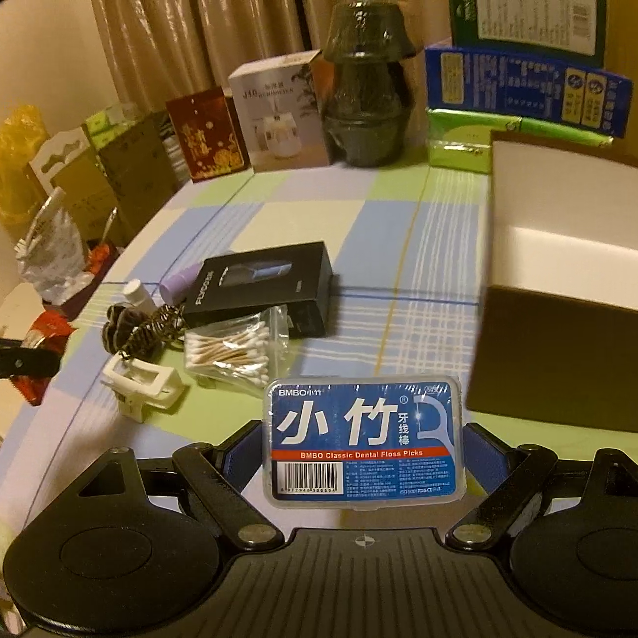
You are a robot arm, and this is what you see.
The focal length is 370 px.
If the gripper is at the image centre, which way, left or right, must it move in the image to reach the red box near 208,133? -> left
If I push the small white-capped bottle near 137,295 from its left side, will it move away from the centre or toward the centre of the photo? -> toward the centre
